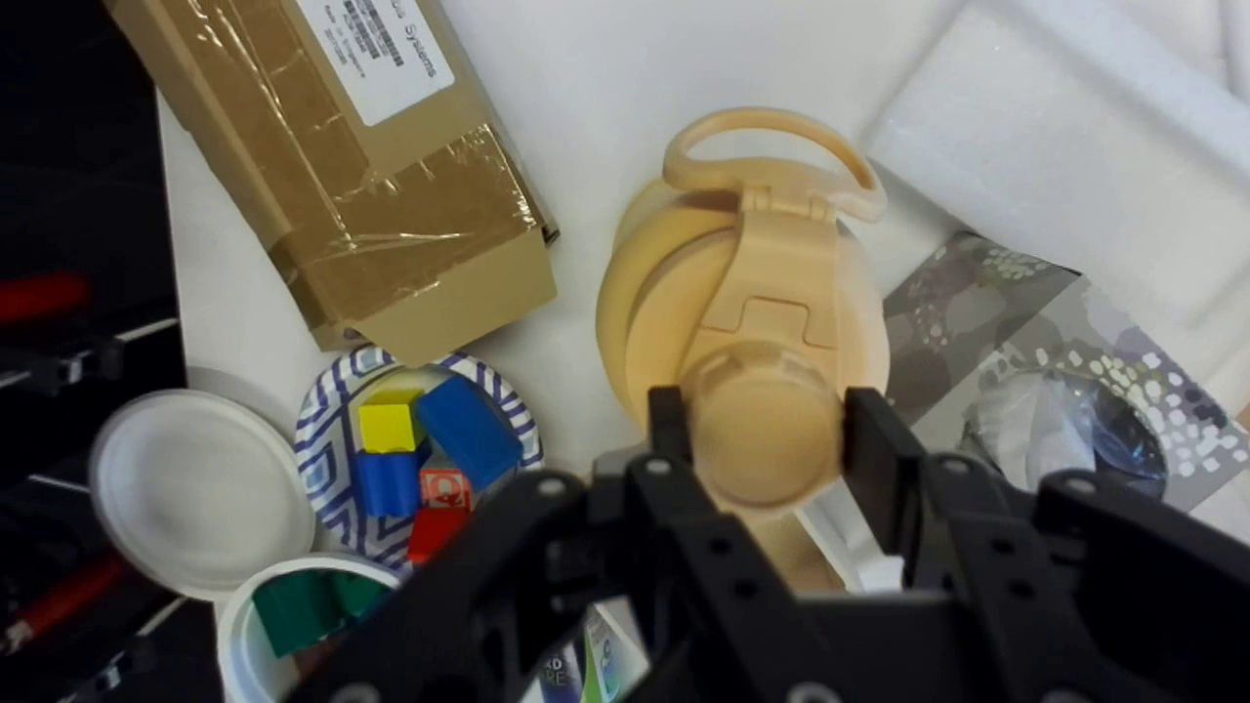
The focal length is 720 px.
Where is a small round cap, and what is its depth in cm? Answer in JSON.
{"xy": [767, 425], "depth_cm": 16.9}
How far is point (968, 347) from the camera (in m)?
0.294
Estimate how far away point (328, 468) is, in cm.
43.1
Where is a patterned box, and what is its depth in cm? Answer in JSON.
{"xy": [1035, 337], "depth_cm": 27.3}
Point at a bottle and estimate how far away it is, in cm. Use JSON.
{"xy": [625, 322], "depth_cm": 21.5}
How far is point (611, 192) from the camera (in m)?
0.395
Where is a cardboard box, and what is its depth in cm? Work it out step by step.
Location: (342, 186)
Endpoints: (239, 207), (468, 62)
Size in pixels = √((468 - 239)² + (207 - 62)²) = 271 px
Physical size ≈ 13.7 cm
Depth = focal length × physical size / size in pixels = 720 × 13.7 / 271 = 36.4 cm
